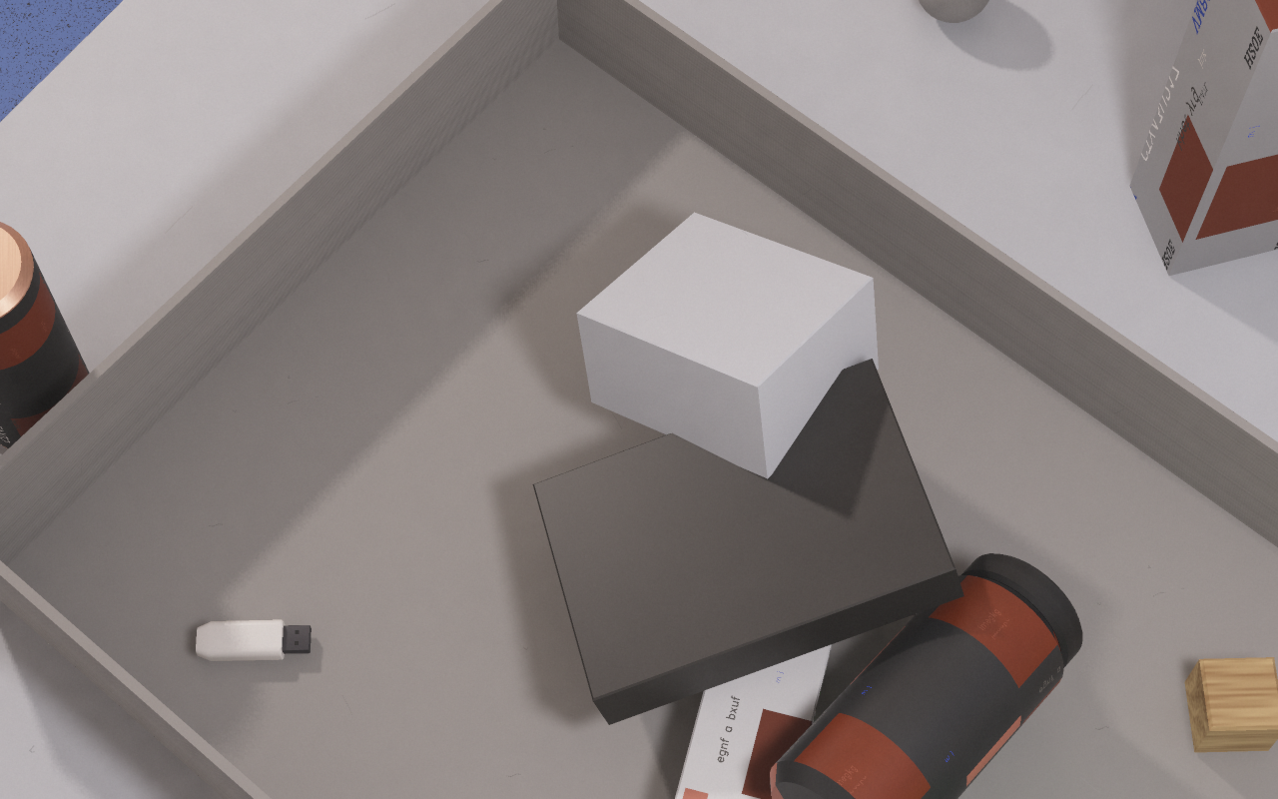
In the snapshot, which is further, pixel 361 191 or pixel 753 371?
pixel 361 191

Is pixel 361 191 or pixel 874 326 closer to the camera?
pixel 874 326

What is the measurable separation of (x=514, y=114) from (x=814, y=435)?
270mm

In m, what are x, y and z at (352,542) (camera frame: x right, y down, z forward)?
(-0.131, 0.066, 1.041)

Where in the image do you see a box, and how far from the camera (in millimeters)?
[726,340], 963 millimeters

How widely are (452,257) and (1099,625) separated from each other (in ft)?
1.163

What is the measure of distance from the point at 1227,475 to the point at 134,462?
1.647 ft

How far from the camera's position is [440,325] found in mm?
1091

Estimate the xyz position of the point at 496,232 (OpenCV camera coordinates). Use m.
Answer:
(-0.070, -0.082, 1.114)

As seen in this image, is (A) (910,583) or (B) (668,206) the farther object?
(B) (668,206)

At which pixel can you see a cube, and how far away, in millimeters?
[1233, 704], 972 millimeters

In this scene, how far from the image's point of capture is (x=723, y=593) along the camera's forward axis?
0.949m

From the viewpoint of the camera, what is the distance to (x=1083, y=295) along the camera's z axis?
3.615 feet

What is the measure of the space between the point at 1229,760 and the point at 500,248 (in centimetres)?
41.7

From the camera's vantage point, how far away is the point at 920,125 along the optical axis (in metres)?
1.146

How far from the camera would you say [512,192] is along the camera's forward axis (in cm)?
112.5

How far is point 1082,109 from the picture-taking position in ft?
3.772

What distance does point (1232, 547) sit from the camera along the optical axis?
40.92 inches

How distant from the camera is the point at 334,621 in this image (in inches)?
40.30
